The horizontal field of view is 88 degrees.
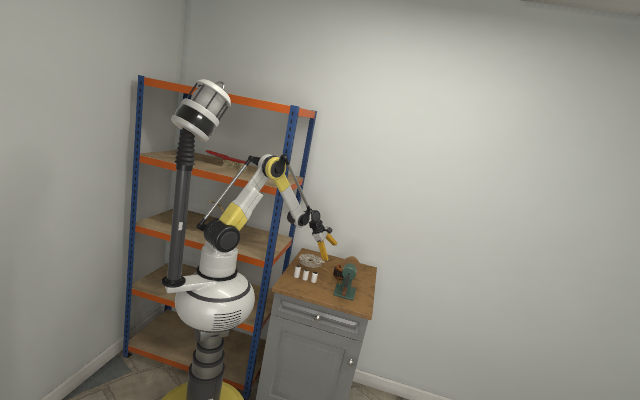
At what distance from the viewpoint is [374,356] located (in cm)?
232.9

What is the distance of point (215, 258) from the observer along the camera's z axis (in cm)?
138.1

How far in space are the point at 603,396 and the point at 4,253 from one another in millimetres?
3306

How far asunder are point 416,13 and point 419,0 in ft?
0.216

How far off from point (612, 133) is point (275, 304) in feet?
6.598

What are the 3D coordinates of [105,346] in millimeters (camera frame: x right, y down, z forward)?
(-1366, 933, 2111)

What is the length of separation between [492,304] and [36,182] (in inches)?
99.06

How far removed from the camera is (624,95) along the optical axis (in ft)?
5.666

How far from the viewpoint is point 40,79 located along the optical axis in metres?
1.359

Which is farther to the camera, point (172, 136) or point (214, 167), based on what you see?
point (172, 136)

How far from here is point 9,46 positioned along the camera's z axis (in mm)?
1227

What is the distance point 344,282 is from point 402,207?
2.097ft

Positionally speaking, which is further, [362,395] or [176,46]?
[362,395]

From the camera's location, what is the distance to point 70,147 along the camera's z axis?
1558 mm

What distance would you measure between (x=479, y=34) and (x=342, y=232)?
1.384 meters

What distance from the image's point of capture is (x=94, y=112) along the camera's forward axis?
5.376 ft

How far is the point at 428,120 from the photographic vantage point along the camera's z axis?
194.6 centimetres

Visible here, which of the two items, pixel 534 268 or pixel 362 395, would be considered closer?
pixel 534 268

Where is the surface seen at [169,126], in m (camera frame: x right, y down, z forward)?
(-1.007, -0.492, 2.217)

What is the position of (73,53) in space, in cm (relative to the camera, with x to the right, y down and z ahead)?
(-109.1, -64.8, 146.7)

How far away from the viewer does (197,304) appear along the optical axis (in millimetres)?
1325

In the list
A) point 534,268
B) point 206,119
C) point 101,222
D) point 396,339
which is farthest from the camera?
point 396,339

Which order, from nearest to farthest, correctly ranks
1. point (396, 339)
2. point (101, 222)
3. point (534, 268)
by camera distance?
point (101, 222) → point (534, 268) → point (396, 339)
